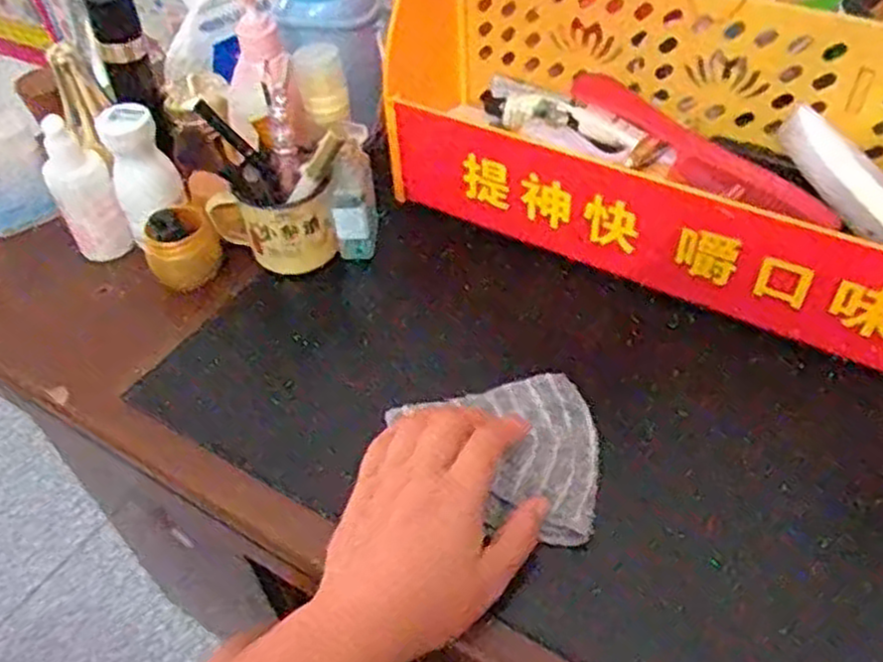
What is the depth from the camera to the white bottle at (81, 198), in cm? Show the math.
Opposite edges: (48, 114), (116, 260)
Real size across the line of sight ≈ 12.3 cm
Apparent size = √((116 − 48)² + (260 − 114)²) = 161 px
Focal length ≈ 790 px
Depth = focal length × real size ÷ apparent size = 790 × 12.3 ÷ 161 = 60.4 cm
